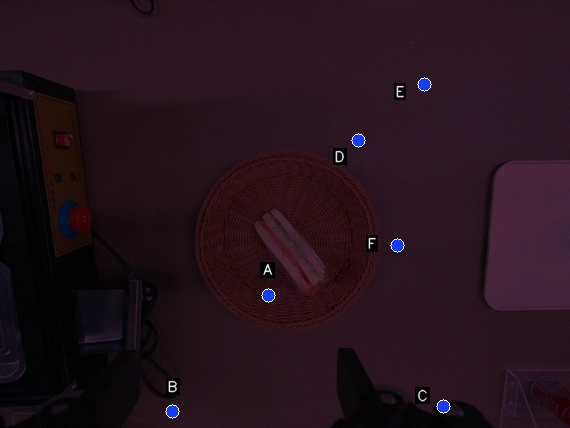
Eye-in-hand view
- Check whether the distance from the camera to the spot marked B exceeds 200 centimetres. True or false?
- False.
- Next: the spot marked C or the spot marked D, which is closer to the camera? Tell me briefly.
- The nearer one is the spot marked C.
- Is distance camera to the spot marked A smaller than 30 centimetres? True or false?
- False.
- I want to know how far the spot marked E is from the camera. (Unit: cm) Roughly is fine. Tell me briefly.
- 56 centimetres or so.
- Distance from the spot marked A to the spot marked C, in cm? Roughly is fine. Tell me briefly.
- About 51 centimetres.
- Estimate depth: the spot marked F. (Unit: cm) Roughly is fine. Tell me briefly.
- Its depth is about 60 centimetres.
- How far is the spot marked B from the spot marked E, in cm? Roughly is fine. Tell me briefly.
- Around 74 centimetres, point to point.
